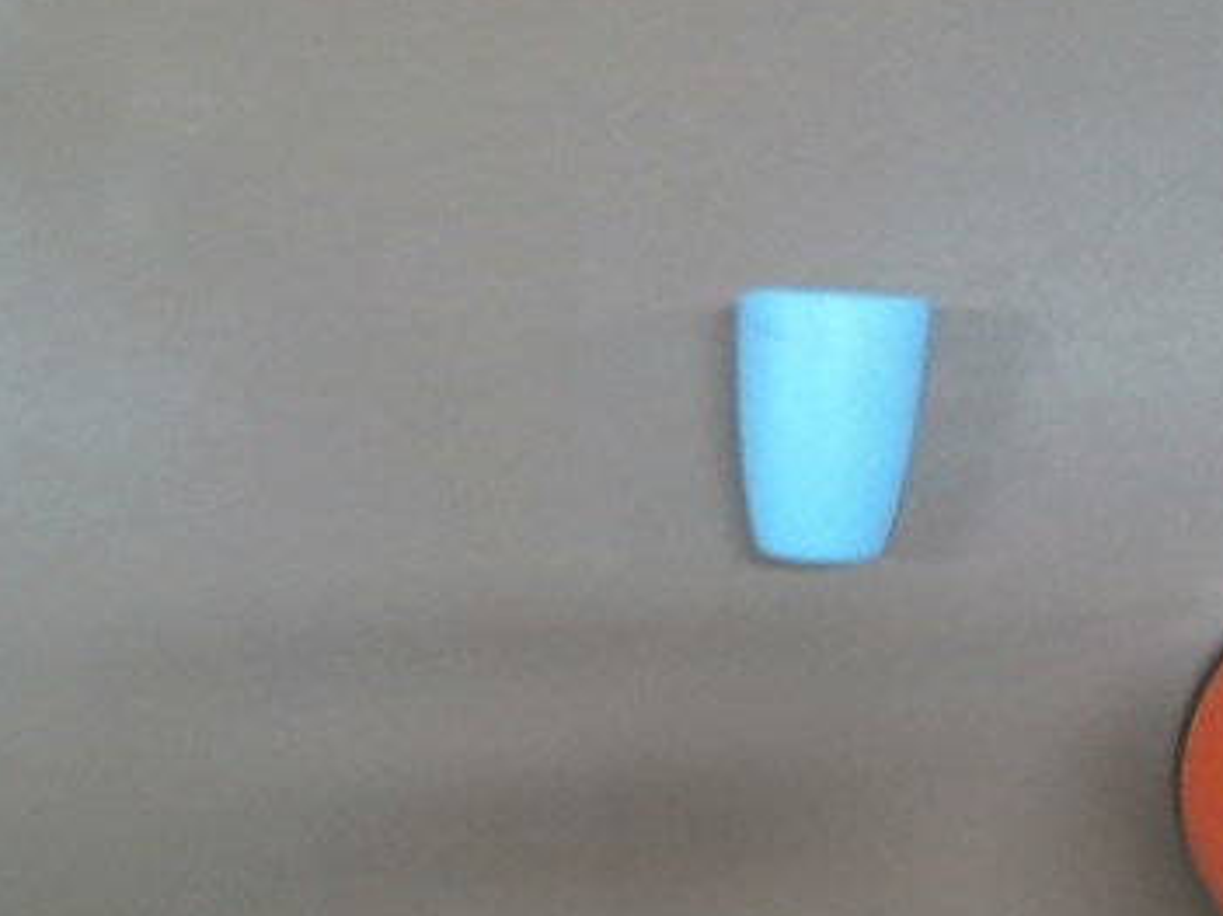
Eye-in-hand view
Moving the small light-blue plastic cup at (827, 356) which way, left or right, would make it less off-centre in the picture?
Left
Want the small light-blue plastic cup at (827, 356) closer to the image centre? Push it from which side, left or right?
Right
